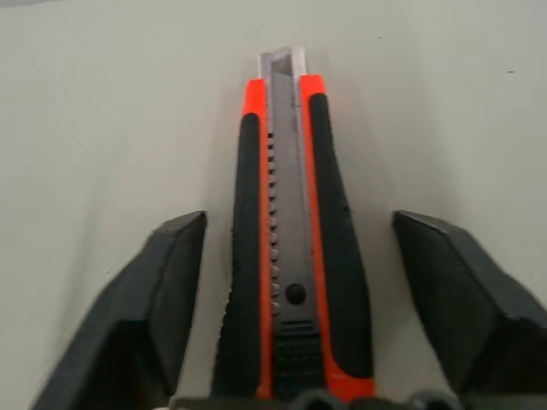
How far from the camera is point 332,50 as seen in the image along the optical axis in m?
0.14

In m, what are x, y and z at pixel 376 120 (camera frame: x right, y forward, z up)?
(0.038, 0.123, 0.032)

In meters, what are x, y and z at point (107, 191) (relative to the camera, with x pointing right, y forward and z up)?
(-0.059, 0.121, 0.006)

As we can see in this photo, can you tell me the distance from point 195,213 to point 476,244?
7.4 cm

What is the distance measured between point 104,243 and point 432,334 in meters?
0.10

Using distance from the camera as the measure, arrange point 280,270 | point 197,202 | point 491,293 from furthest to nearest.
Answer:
point 197,202
point 280,270
point 491,293

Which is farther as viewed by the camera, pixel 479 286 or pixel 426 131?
pixel 426 131

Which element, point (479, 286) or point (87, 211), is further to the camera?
point (87, 211)

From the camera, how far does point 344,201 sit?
0.09 m

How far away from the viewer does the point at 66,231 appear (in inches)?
4.56

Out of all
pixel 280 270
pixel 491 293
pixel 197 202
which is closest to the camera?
pixel 491 293

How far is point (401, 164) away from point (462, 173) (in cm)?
2.0

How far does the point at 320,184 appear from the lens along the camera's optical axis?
9.5 centimetres

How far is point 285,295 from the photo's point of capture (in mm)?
86

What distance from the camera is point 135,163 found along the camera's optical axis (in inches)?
4.88

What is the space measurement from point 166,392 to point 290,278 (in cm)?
3.8

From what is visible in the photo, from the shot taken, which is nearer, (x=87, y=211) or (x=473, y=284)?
(x=473, y=284)

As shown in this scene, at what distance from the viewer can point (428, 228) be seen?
0.273 feet

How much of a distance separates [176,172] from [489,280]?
9.7cm

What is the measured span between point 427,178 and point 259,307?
0.231 ft

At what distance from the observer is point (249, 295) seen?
0.266 ft

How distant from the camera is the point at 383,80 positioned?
0.431 ft

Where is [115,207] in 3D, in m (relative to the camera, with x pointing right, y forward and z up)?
(-0.054, 0.117, 0.000)
